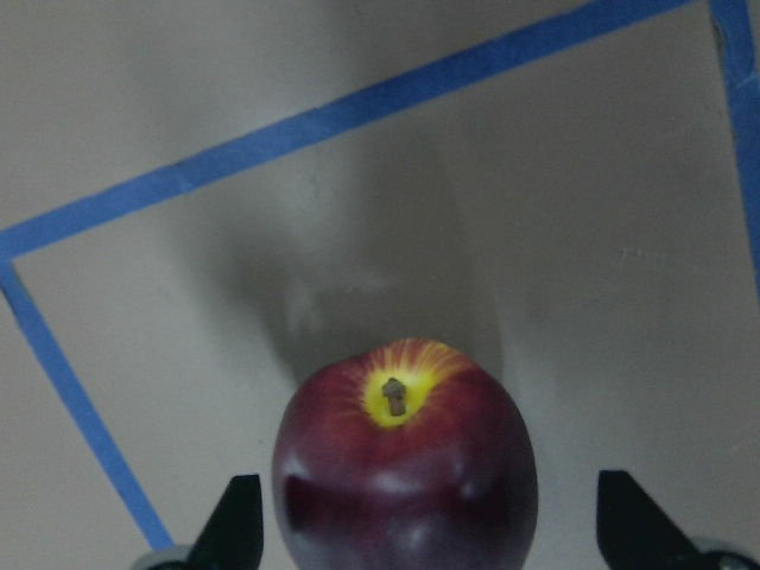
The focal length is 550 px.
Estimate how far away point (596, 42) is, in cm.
15.9
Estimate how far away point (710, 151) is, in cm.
16.9
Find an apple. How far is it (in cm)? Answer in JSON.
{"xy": [405, 466], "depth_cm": 14.1}
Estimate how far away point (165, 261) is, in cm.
18.0
